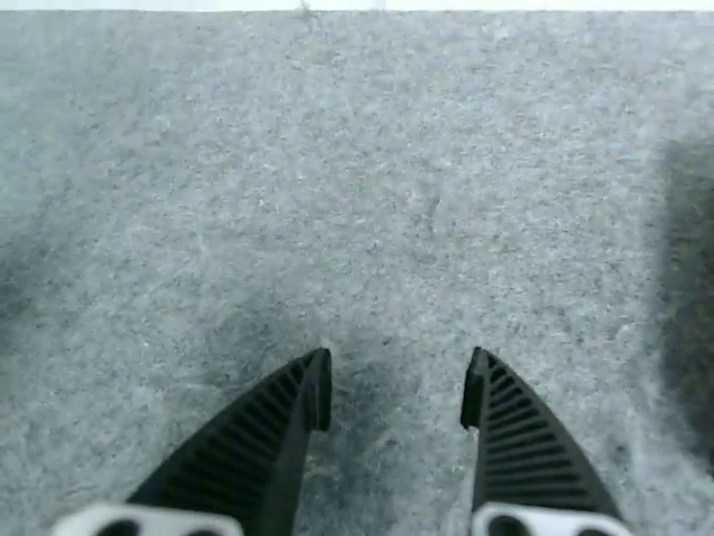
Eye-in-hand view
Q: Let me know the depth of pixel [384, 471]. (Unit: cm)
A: Roughly 18.4 cm
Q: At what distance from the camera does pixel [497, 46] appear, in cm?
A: Roughly 32.8 cm
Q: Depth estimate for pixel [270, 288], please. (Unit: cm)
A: Roughly 24.1 cm
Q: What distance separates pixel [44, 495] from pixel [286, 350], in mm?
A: Roughly 109 mm
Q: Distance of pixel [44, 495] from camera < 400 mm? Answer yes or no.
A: Yes
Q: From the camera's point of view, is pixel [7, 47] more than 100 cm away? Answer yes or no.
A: No
